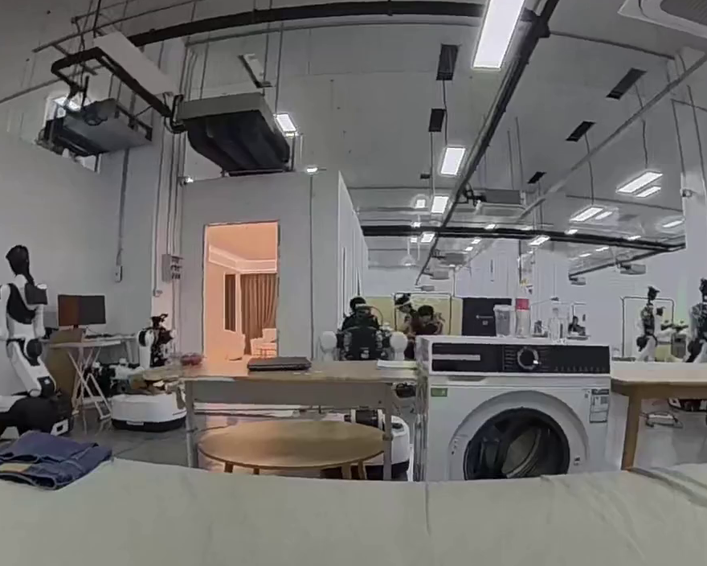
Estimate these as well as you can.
1. Which of pixel (578, 432) and pixel (68, 159) is the camera farther from?
pixel (68, 159)
2. How far back from the lens is pixel (560, 224)? Report lengths in feet.
~27 ft
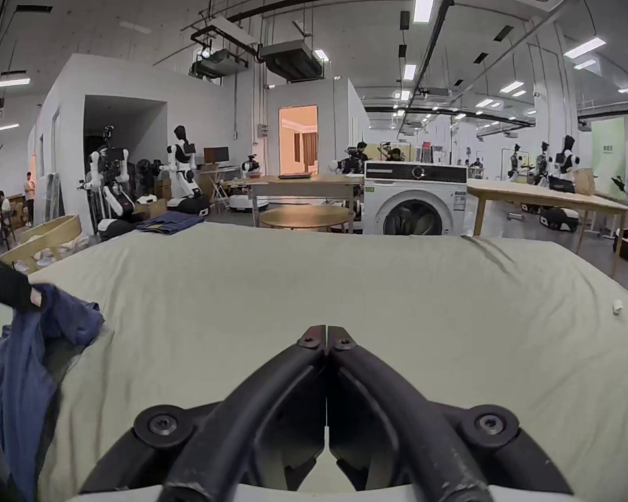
3. Which of pixel (339, 245) and pixel (140, 365) is the camera farther from?
pixel (339, 245)
4. How far back from the lens is pixel (244, 56)? Report lengths in feet.
~15 ft
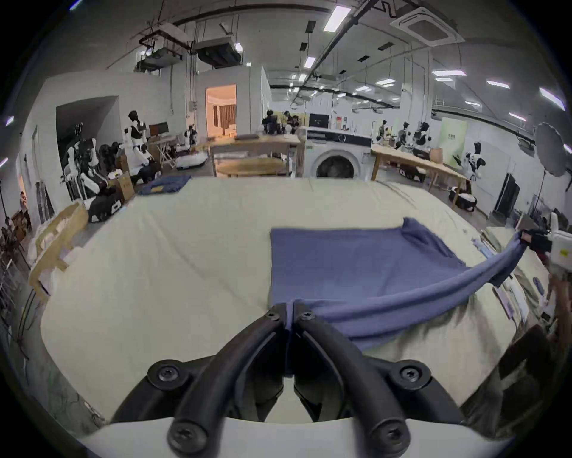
5. Which of pixel (292, 297) and pixel (263, 138) is the camera farther from?
pixel (263, 138)
6. How far back from the lens is pixel (311, 163)? Report lengths in feet.
~4 ft
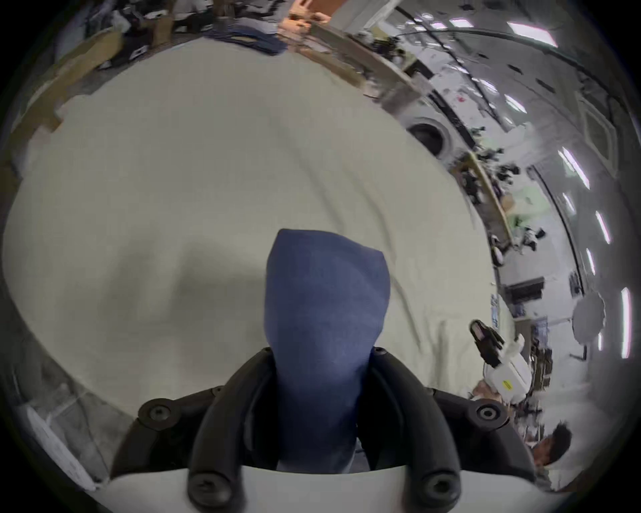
7. Which of pixel (218, 340) and pixel (305, 188) is the camera farther from?
pixel (305, 188)
8. How far back from the lens is pixel (299, 144)? Report lengths in feet.
~1 ft
